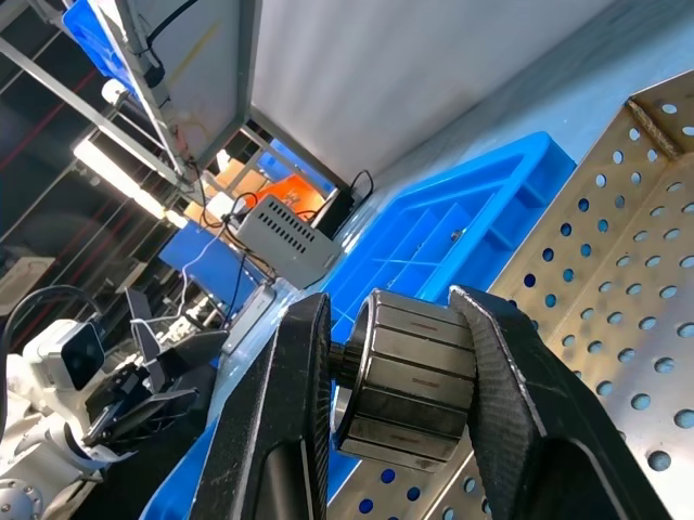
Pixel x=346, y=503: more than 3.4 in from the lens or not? Yes
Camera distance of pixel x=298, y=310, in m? 0.087 m from the camera.
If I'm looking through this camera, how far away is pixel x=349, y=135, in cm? 103.8 cm from the camera.
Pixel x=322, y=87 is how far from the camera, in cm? Depth: 92.3 cm.
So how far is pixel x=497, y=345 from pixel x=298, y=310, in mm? 38 mm or so.
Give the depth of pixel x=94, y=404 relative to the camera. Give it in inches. Estimated at 14.6 in.
